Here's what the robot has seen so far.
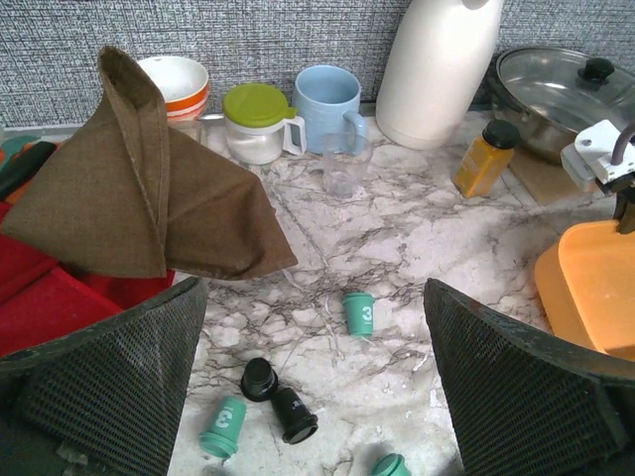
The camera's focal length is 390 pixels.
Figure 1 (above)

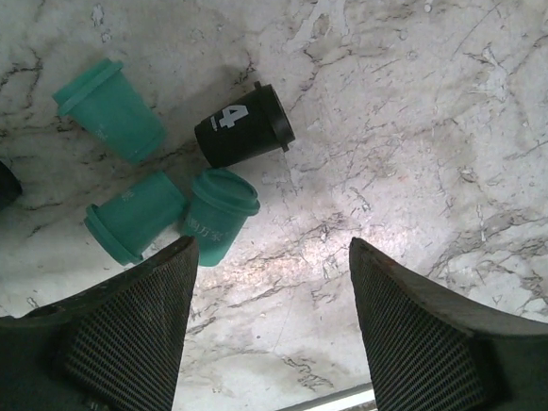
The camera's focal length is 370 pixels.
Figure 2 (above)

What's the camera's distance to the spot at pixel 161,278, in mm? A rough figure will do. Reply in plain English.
The spot at pixel 161,278 lies at roughly 106 millimeters from the camera.
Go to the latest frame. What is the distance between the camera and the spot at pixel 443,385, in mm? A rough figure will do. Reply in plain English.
The spot at pixel 443,385 appears at a camera distance of 66 millimeters.
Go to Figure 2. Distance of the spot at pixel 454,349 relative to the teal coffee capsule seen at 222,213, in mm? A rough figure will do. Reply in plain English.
The teal coffee capsule seen at 222,213 and the spot at pixel 454,349 sit about 127 millimeters from each other.
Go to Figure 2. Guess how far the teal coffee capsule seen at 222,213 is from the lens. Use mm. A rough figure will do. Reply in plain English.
The camera sees the teal coffee capsule seen at 222,213 at a depth of 174 millimeters.
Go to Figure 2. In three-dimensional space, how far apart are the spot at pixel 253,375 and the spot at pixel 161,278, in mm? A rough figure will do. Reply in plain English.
The spot at pixel 253,375 and the spot at pixel 161,278 sit about 154 millimeters from each other.
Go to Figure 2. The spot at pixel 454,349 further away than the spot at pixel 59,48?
No.
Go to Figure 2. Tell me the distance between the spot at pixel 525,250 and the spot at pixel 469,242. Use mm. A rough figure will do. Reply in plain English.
The spot at pixel 525,250 and the spot at pixel 469,242 sit about 47 millimeters from each other.
